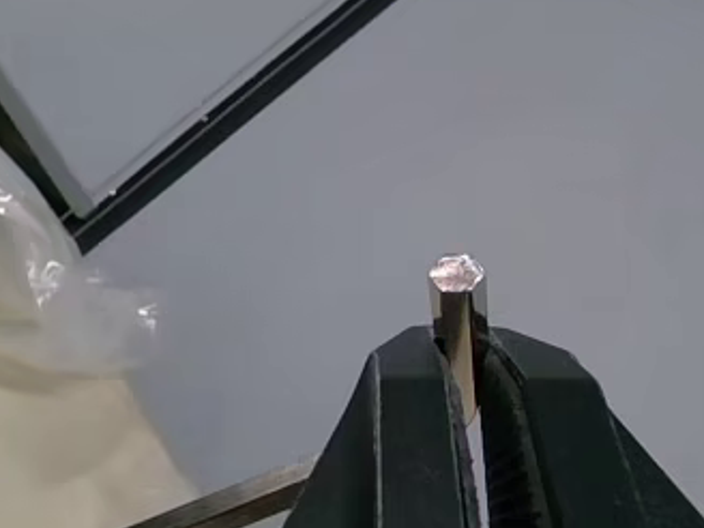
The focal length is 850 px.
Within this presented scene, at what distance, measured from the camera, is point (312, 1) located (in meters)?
0.844

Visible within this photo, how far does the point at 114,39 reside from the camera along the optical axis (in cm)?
85.0

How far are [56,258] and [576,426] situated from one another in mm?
470

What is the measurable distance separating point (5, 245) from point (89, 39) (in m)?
0.435

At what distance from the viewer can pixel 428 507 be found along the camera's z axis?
2.56 inches

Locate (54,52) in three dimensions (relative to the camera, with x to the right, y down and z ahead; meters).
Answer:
(-0.299, -0.213, 0.853)

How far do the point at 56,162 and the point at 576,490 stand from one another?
849 mm

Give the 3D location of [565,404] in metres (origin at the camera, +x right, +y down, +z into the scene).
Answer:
(0.019, 0.013, 0.076)

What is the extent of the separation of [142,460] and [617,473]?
21.99 inches

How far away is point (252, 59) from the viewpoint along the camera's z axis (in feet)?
2.752

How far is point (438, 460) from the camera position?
0.069 meters

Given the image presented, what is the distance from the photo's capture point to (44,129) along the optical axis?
0.853m

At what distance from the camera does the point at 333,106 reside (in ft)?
2.698

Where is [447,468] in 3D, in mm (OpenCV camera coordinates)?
(8, 17, 68)

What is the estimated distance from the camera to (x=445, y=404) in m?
0.076

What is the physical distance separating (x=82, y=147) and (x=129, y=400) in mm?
319

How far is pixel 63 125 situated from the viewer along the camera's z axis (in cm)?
85.2

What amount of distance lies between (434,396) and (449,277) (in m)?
0.025
